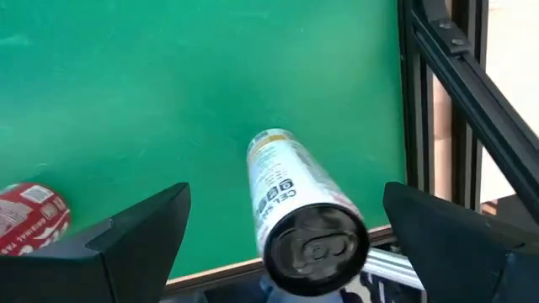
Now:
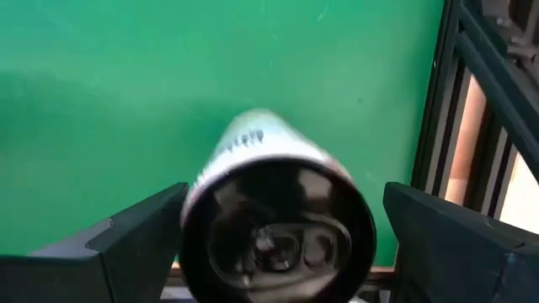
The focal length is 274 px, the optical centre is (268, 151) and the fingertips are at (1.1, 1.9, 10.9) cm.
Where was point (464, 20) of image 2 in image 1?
[415, 24]
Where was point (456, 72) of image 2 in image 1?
[420, 63]
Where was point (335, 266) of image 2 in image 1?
[349, 252]
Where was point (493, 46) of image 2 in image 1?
[440, 48]
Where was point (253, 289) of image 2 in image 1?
[304, 275]
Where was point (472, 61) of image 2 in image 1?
[429, 58]
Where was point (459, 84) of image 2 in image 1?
[424, 72]
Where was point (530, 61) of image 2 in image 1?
[470, 55]
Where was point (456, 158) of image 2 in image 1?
[437, 122]
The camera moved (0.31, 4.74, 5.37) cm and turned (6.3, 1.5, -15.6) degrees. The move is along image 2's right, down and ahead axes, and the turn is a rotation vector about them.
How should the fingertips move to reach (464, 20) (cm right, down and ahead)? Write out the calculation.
Match in image 1: (415, 24)
Lens distortion: small
With the camera's turn undone = (415, 24) rotated by (-6.3, -1.5, 15.6) degrees = (424, 100)
Disparity in y = 100 - 20 = 80 px
Pixels from centre = 100 - 151 = -51 px
Depth = (focal length * move down - pixels from centre * move ahead) / disparity = (274 * 4.74 - (-51) * 5.37) / 80 = (1298.76 - (-273.87)) / 80 = 1572.63 / 80 = 19.7 cm
Right of the camera ≈ 14.4 cm
Down from the camera ≈ -9.5 cm
From the fingertips = (right, down, depth) - fingertips = (14.4, -9.5, 19.7) - (1.1, 1.9, 10.9) = (13.3, -11.4, 8.8) cm
Between the fingers? no
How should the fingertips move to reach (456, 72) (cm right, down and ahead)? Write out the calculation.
Match in image 1: (420, 63)
Lens distortion: small
With the camera's turn undone = (420, 63) rotated by (-6.3, -1.5, 15.6) degrees = (421, 137)
Disparity in y = 137 - 72 = 65 px
Pixels from centre = 137 - 151 = -14 px
Depth = (focal length * move down - pixels from centre * move ahead) / disparity = (274 * 4.74 - (-14) * 5.37) / 65 = (1298.76 - (-75.18)) / 65 = 1373.94 / 65 = 21.1 cm
Right of the camera ≈ 14.7 cm
Down from the camera ≈ -6.2 cm
From the fingertips = (right, down, depth) - fingertips = (14.7, -6.2, 21.1) - (1.1, 1.9, 10.9) = (13.6, -8.1, 10.2) cm
Between the fingers? no
